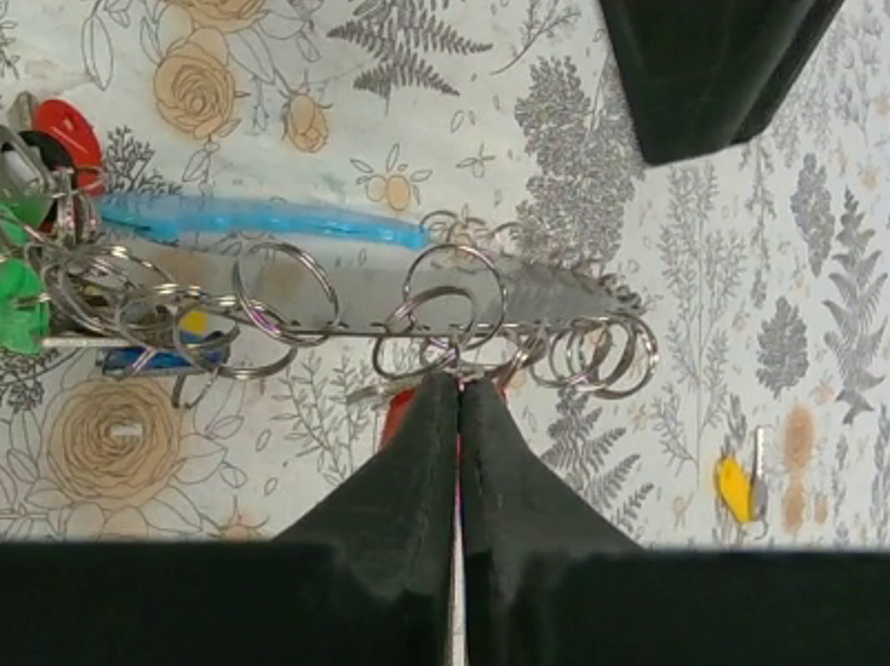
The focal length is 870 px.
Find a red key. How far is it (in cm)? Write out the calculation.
Pixel: (61, 120)
Endpoints: (44, 103), (101, 177)
Size in the image = √((101 − 44)² + (177 − 103)²) = 93 px
Actual size ≈ 2.4 cm
Distance = focal length × actual size / size in the image = 870 × 2.4 / 93 = 22.5 cm
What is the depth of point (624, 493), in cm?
40.8
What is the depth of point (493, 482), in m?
0.094
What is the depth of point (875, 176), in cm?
59.6
